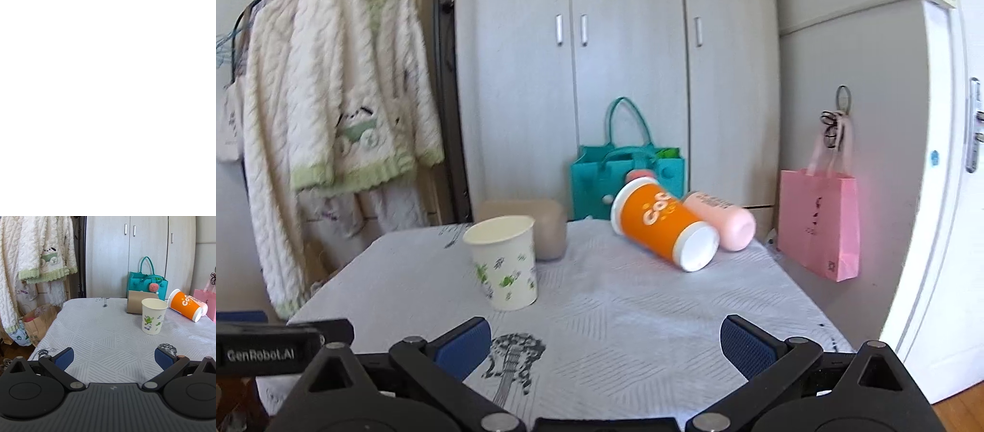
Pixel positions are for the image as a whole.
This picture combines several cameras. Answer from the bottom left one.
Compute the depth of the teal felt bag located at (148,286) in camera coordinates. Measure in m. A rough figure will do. Depth: 0.84 m.
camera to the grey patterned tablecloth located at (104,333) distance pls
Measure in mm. The grey patterned tablecloth located at (104,333) sits about 323 mm away.
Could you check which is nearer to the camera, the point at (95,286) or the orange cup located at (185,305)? The orange cup located at (185,305) is in front.
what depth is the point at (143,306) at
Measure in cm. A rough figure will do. About 30 cm.
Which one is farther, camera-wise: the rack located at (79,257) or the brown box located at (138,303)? The rack is further away.
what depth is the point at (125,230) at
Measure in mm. Somewhere near 787 mm.
